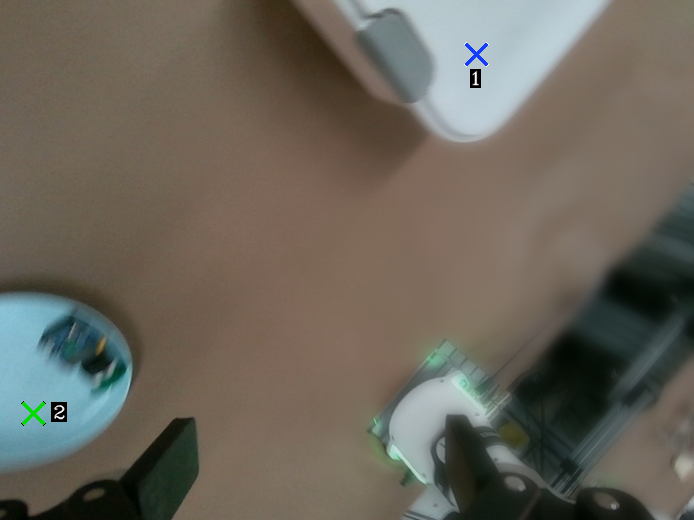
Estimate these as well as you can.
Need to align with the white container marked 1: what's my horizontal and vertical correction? Right: 110 millimetres and up: 214 millimetres.
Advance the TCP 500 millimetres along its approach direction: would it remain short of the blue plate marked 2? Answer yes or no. No.
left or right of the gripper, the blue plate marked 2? Left.
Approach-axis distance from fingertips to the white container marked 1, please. 187 millimetres.
